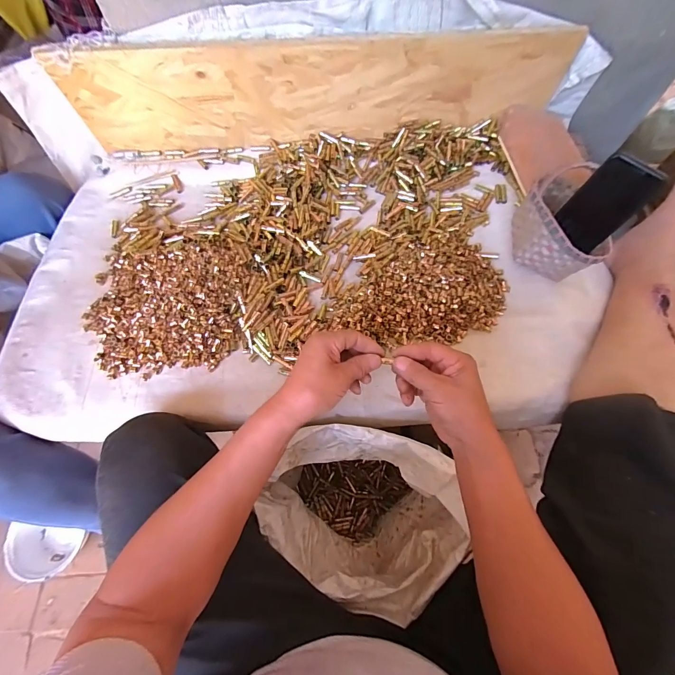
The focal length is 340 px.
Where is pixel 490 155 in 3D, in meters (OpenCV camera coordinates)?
(0.300, -0.358, 0.669)

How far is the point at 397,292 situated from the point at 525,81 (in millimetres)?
477

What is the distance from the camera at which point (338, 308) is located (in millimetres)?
563

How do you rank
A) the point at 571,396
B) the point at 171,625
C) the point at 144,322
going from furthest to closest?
the point at 144,322
the point at 571,396
the point at 171,625

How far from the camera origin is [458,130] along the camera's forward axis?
27.96 inches

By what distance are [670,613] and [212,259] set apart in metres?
0.701

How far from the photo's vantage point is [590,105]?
0.694m

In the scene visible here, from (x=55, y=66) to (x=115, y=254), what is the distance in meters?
0.320

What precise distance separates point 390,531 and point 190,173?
33.19 inches

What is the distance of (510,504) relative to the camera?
34.2 cm

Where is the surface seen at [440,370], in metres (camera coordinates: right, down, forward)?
(0.114, 0.036, 0.378)

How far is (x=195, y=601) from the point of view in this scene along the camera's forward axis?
31.5 centimetres

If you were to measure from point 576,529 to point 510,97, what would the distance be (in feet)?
2.405

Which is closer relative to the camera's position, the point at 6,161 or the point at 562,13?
the point at 562,13

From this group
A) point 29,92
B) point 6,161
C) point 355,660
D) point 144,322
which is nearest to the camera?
point 355,660

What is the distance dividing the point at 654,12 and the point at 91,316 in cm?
103.1

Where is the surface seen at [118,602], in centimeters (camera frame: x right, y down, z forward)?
(-18.5, 22.4, 28.7)

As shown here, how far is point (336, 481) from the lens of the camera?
76.4 centimetres

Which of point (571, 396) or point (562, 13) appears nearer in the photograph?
point (571, 396)

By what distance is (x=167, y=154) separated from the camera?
73.0 cm

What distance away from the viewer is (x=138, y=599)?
0.950 feet

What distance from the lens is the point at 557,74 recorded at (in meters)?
0.620

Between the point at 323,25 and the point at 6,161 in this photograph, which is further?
the point at 6,161
